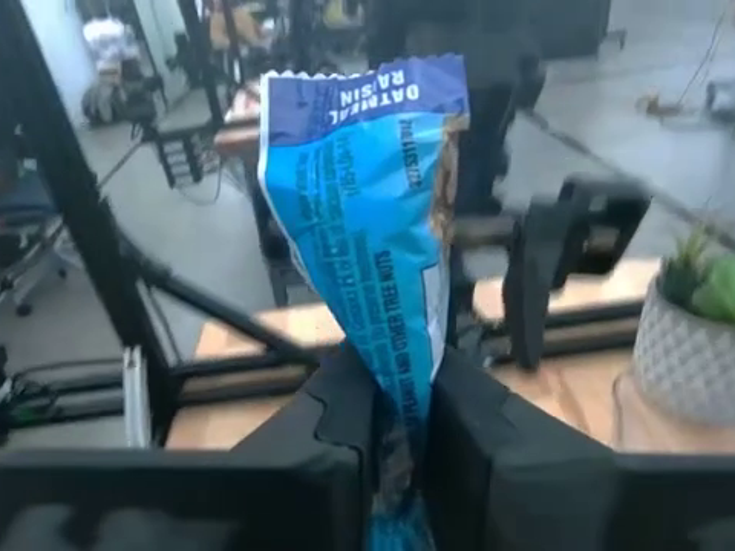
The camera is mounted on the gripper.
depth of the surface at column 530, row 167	11 feet
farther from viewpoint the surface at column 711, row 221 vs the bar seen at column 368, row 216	the surface at column 711, row 221
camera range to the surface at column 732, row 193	9 feet
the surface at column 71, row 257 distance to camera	9 feet
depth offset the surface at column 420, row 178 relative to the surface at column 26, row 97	-1 foot
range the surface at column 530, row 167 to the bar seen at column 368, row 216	11 feet
